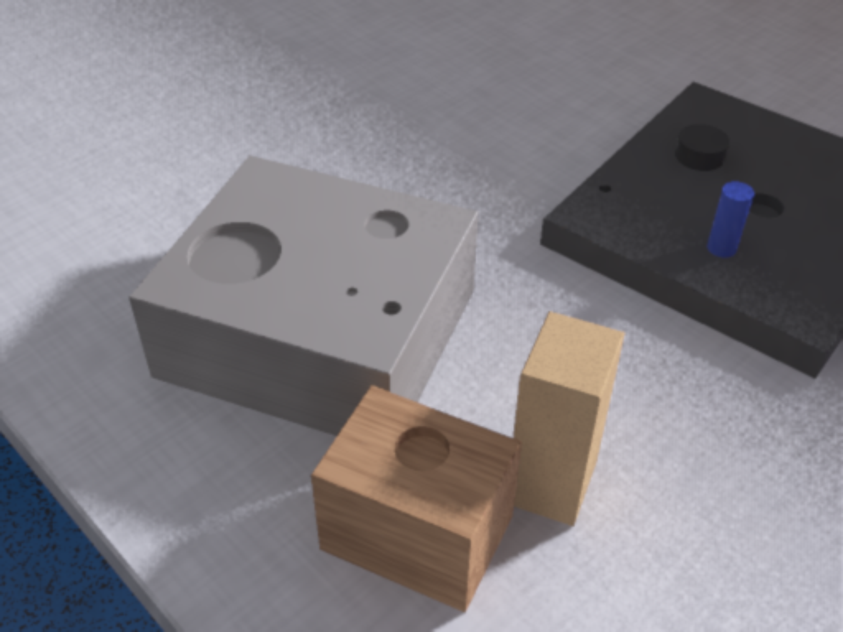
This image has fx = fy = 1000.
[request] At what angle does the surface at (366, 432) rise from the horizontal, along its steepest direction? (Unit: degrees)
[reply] 0
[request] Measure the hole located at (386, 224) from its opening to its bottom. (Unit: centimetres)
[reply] 0.4
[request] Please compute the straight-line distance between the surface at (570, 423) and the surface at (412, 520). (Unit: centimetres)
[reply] 7.7
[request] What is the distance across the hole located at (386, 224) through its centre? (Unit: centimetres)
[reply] 2.4
